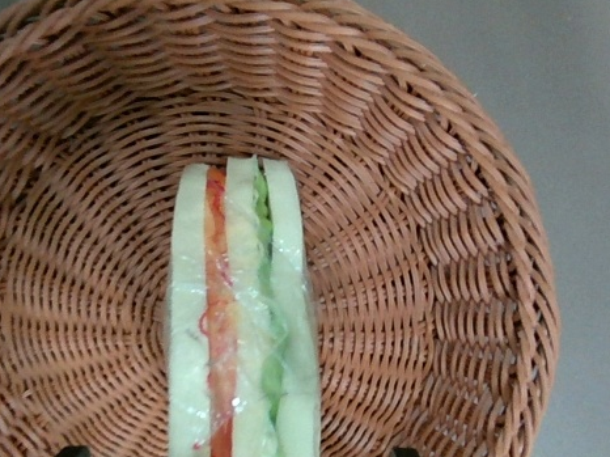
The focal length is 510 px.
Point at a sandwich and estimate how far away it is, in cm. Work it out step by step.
Position in the image: (242, 422)
Edge pixels: (168, 367), (317, 365)
Size in pixels = sqrt((317 - 168)^2 + (367 - 365)^2) = 149 px
True size ≈ 4.8 cm
Depth = focal length * true size / size in pixels = 510 * 4.8 / 149 = 16.4 cm
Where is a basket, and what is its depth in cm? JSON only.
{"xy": [17, 299], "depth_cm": 24.8}
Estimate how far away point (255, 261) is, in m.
0.17
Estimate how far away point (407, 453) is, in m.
0.14
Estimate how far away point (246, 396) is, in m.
0.16
